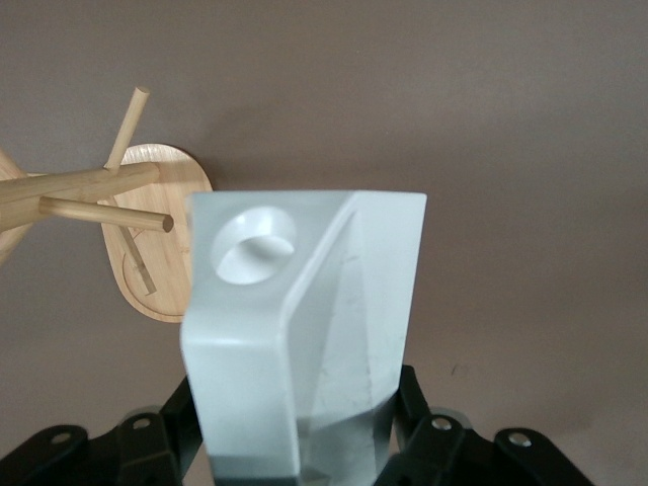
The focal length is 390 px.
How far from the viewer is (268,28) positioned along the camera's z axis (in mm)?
437

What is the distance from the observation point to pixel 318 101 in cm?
46.4

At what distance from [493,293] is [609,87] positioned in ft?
1.018

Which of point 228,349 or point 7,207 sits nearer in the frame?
point 228,349

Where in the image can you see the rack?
(152, 238)

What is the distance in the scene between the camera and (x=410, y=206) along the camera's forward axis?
133mm

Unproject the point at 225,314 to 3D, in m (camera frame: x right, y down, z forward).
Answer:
(-0.022, 0.015, 0.086)

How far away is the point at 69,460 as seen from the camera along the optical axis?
0.097m

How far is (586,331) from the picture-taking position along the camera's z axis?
0.604m

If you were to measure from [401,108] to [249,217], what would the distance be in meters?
0.424

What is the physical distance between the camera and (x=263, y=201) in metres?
0.106

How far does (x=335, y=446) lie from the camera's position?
134mm

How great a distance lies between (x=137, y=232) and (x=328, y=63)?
0.299 meters

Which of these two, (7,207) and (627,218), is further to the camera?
(627,218)

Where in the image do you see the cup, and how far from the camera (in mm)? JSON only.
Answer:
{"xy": [304, 324], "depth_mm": 98}

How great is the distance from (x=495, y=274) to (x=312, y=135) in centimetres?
32.2

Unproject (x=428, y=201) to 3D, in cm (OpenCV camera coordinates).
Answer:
(13.3, -6.0, 51.5)

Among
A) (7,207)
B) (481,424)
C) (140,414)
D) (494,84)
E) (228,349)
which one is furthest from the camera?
(481,424)

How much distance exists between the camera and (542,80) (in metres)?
0.497
